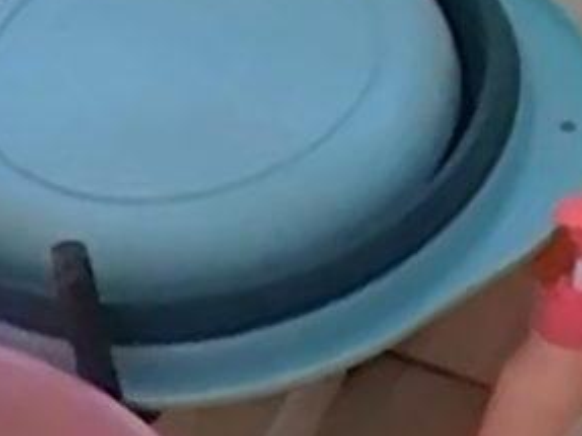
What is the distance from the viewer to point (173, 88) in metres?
0.801

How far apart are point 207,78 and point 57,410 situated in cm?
19.2

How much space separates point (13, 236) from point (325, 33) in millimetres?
195

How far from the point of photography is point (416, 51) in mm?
827

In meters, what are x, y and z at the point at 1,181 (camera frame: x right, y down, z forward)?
(-0.140, -0.018, 0.768)

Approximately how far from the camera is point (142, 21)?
0.819 meters

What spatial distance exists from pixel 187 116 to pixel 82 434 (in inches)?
6.88

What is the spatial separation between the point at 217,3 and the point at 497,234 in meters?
0.192

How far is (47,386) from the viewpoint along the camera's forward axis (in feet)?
2.348

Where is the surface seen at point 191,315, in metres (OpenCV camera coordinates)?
(-0.045, 0.044, 0.730)

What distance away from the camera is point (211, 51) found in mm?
816

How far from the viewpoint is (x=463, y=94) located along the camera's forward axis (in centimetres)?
82.9

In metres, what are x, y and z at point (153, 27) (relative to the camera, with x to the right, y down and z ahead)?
(-0.071, -0.098, 0.817)

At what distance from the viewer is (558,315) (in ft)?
2.539

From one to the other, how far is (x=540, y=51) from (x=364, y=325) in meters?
0.192

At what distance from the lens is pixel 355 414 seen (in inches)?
40.47

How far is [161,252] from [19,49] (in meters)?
0.137

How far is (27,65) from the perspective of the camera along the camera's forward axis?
796mm
